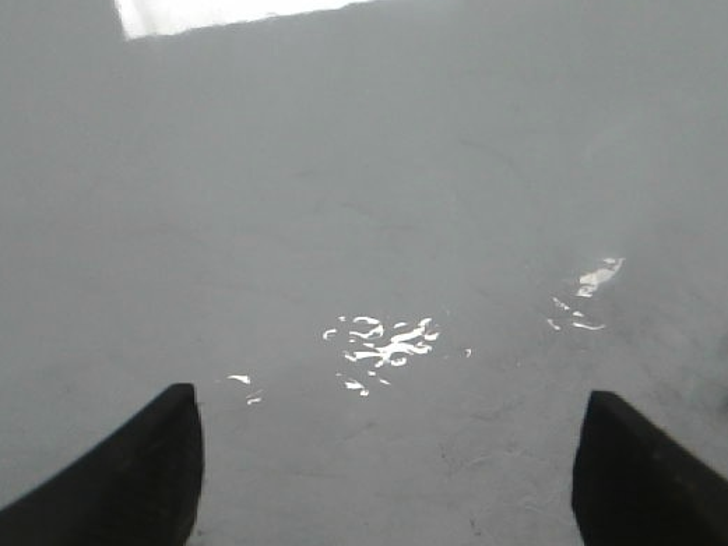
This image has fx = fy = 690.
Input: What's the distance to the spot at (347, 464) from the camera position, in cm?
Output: The camera is 20.7 centimeters from the spot at (347, 464).
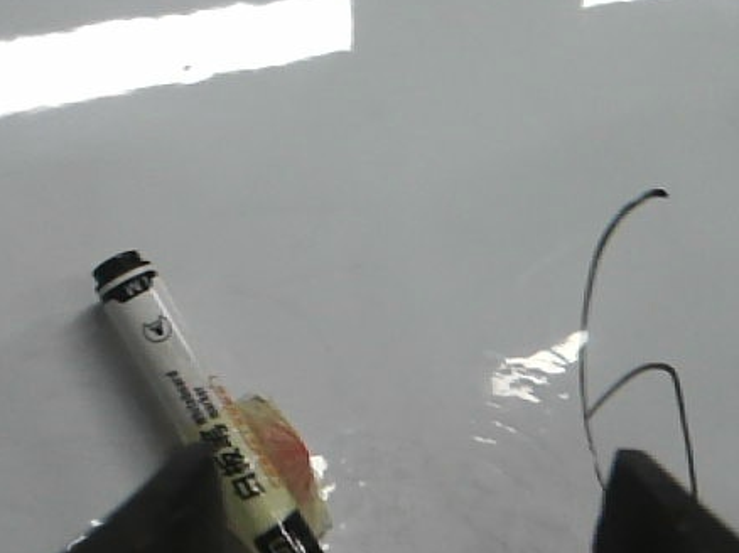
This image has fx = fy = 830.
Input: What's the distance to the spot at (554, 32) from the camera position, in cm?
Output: The camera is 30.5 centimeters from the spot at (554, 32).
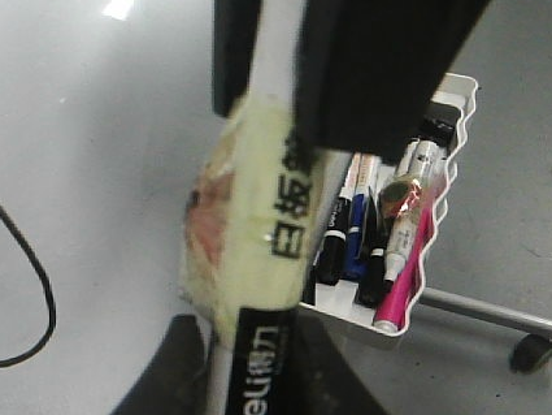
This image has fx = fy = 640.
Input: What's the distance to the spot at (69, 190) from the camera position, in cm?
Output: The camera is 19.5 centimeters from the spot at (69, 190).
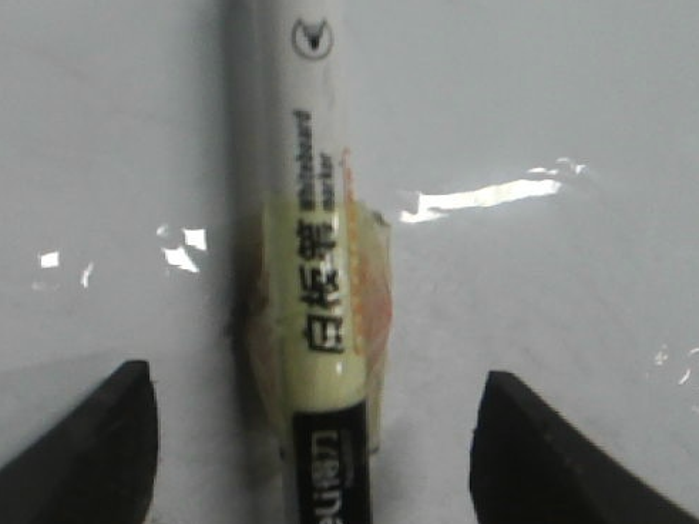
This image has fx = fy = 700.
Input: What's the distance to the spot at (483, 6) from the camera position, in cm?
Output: The camera is 14.0 centimeters from the spot at (483, 6).
